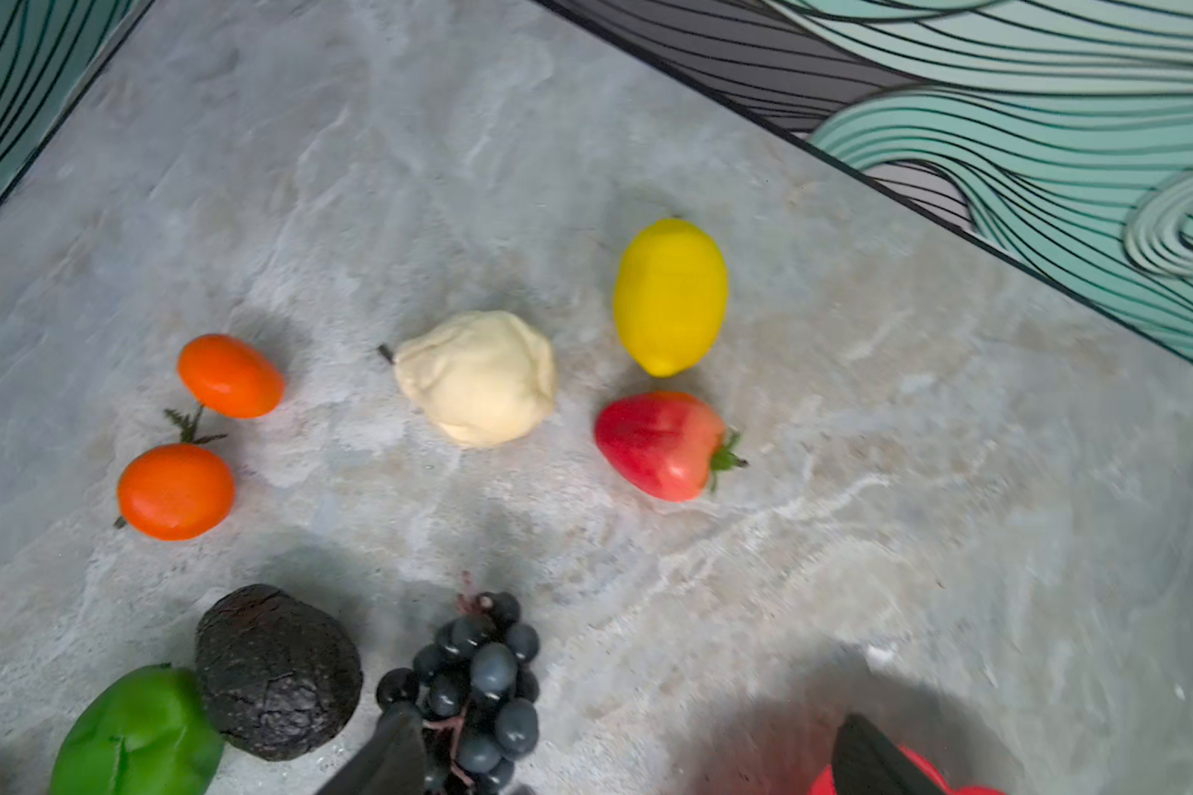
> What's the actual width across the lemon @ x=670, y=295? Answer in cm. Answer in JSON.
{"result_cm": 6.3}
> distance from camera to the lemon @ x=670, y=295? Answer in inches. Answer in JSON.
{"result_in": 10.9}
